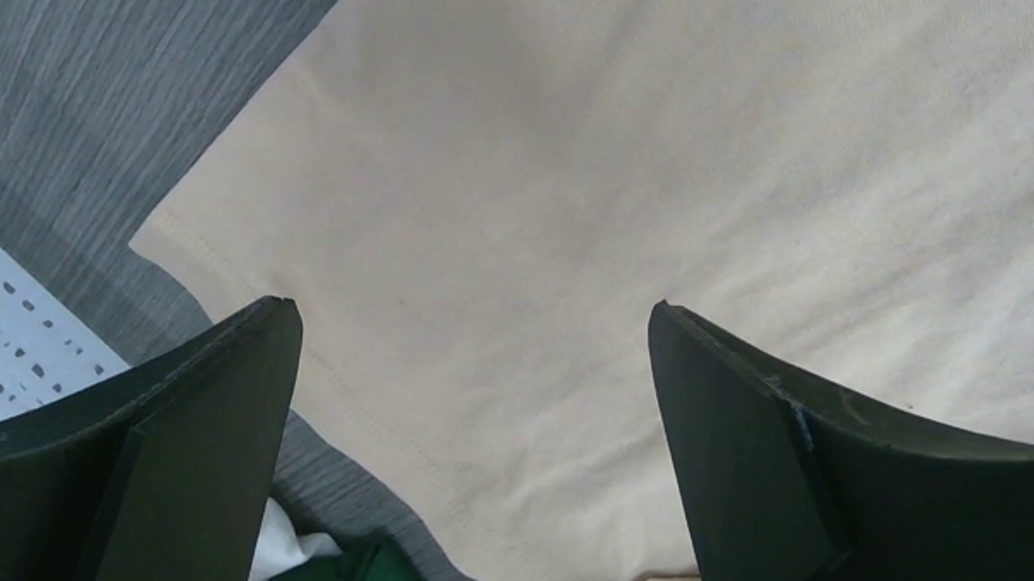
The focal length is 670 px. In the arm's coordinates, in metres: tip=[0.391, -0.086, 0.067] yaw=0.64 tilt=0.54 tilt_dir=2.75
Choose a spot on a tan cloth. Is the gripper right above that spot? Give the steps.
Tan cloth: pixel (705, 64)
Where the gripper would land: (528, 226)
Offset right in the image ≈ 0.043 m
Offset up in the image ≈ 0.049 m
Image right, in the arm's axes = (cos(yaw), sin(yaw)) = (cos(0.64), sin(0.64)) = (0.802, 0.597)
Image up, in the arm's axes = (-sin(yaw), cos(yaw)) = (-0.597, 0.802)
Move = offset right × image right + offset up × image up = 0.043 × (0.802, 0.597) + 0.049 × (-0.597, 0.802) = (0.005, 0.065) m
New position = tip + move = (0.391, -0.086) + (0.005, 0.065) = (0.396, -0.021) m
Length of the move = √(0.005² + 0.065²) = 0.065 m
Lined up (within 0.02 m)? 0.065 ≥ 0.02, so no
